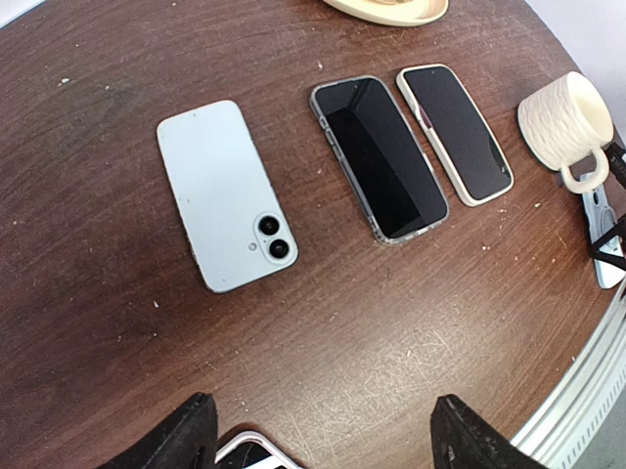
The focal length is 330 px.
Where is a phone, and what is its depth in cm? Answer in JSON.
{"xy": [242, 241], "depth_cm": 22.8}
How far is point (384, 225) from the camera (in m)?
0.252
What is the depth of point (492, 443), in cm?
6.1
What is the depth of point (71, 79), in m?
0.224
